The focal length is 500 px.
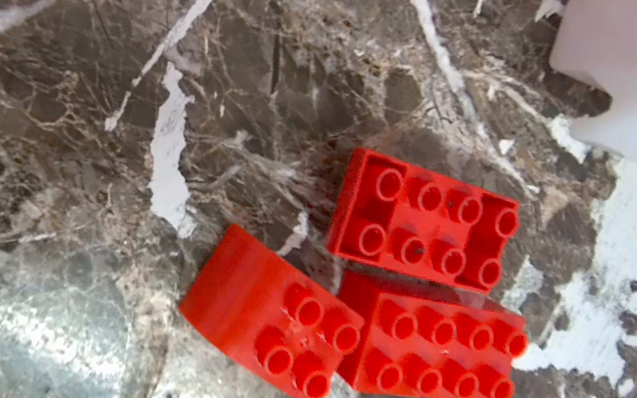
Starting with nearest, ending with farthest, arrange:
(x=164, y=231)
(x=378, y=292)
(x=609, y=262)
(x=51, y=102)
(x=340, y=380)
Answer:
1. (x=51, y=102)
2. (x=164, y=231)
3. (x=378, y=292)
4. (x=340, y=380)
5. (x=609, y=262)

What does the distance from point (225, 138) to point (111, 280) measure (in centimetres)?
5.4

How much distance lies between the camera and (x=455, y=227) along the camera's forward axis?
0.183 m

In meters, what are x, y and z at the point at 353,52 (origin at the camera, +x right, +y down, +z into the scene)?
(0.010, -0.045, 0.170)

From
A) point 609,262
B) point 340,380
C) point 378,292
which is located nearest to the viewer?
point 378,292

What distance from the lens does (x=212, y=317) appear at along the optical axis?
0.494ft

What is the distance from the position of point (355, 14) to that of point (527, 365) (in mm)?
158

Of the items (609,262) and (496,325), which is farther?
(609,262)

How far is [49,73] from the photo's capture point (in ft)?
0.394

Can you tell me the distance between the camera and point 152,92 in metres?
0.137

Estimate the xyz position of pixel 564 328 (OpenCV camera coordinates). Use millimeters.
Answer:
(95, 48, 253)

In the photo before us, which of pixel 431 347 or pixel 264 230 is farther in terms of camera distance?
pixel 431 347

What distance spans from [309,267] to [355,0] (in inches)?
3.32

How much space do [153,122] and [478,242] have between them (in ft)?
0.376

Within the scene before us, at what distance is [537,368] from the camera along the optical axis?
25.0 cm

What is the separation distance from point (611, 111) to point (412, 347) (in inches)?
3.56

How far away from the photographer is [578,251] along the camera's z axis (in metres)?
0.247

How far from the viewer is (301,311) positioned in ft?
0.515

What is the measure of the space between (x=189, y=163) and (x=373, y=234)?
0.193 feet

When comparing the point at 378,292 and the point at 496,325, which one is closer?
the point at 378,292

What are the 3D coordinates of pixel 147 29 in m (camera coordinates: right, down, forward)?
(-0.049, -0.045, 0.132)

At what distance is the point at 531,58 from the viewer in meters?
0.211

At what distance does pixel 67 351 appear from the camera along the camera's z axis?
14.0cm
